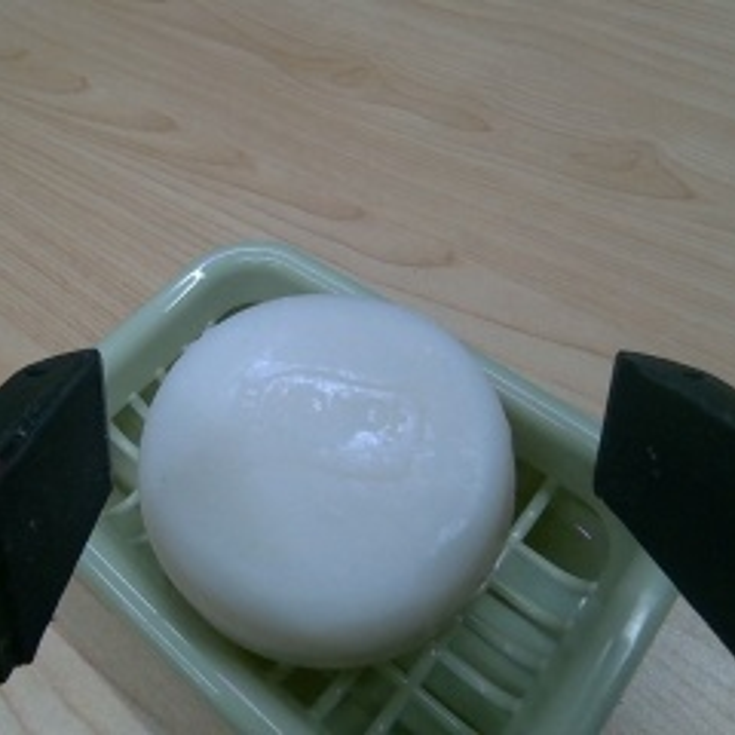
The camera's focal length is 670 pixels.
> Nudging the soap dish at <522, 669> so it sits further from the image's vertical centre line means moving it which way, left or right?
right
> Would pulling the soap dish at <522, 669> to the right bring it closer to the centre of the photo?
no
